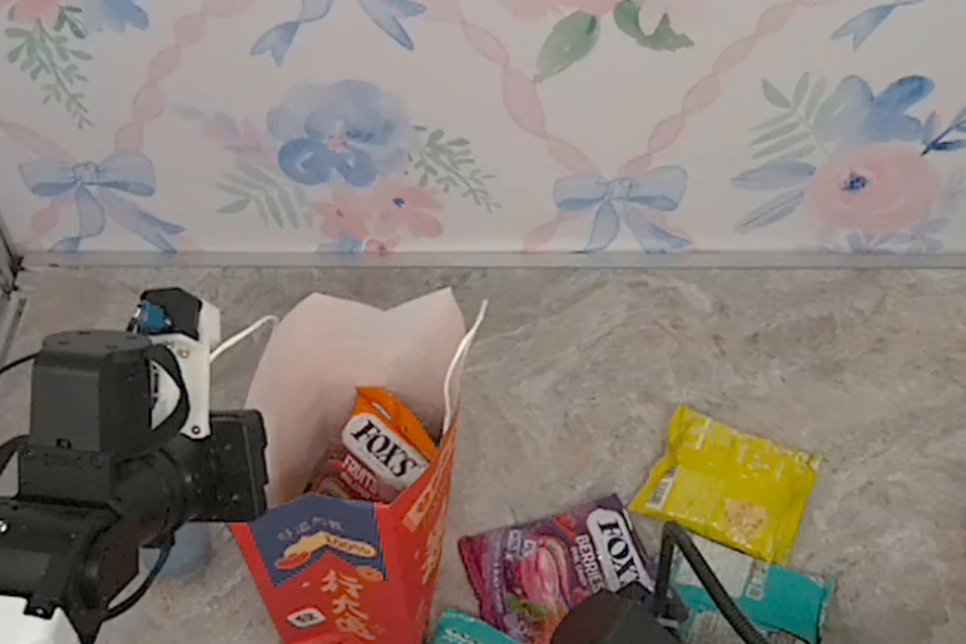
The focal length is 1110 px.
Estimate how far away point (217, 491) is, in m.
0.687
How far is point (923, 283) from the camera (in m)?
1.225
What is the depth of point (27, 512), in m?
0.544
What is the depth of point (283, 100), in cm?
111.1
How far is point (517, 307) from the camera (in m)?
1.200
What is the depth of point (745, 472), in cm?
102.2
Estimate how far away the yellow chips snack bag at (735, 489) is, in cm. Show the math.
Edge pixels: (663, 462), (807, 516)
Physical size: about 13.9 cm
Apparent size = sqrt((807 - 663)^2 + (516 - 462)^2) = 154 px
Distance from the camera = focal length * physical size / apparent size = 1110 * 13.9 / 154 = 100.2 cm
